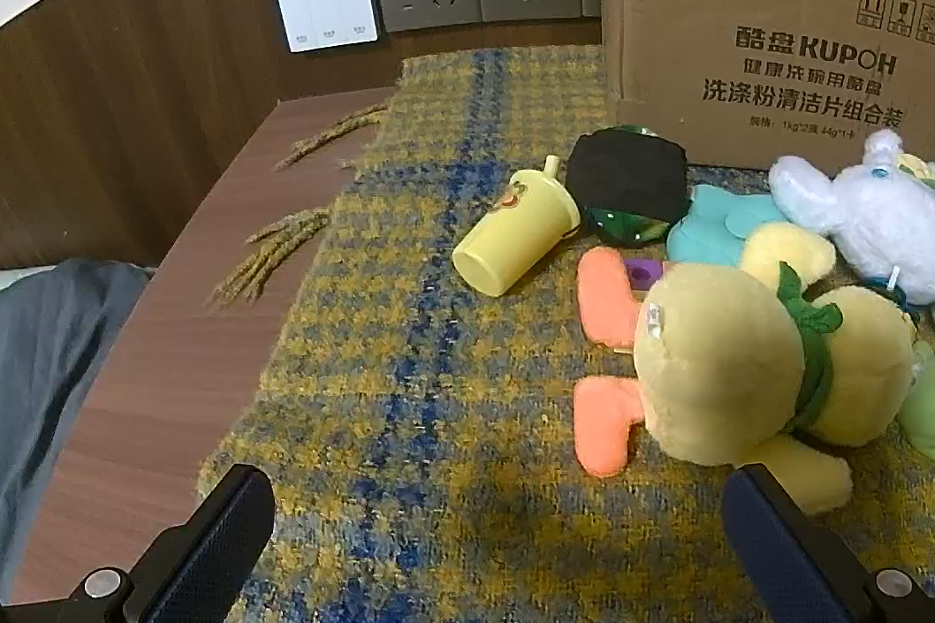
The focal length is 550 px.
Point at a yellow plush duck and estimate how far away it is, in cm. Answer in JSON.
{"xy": [741, 367], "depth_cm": 14.9}
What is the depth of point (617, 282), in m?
0.196
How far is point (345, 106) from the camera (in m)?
0.446
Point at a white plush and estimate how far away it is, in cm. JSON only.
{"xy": [884, 219], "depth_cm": 19.3}
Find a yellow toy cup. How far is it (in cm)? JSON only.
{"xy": [535, 210], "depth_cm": 24.6}
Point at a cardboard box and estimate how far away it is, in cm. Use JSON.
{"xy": [751, 43], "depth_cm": 24.4}
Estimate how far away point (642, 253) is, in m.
0.265
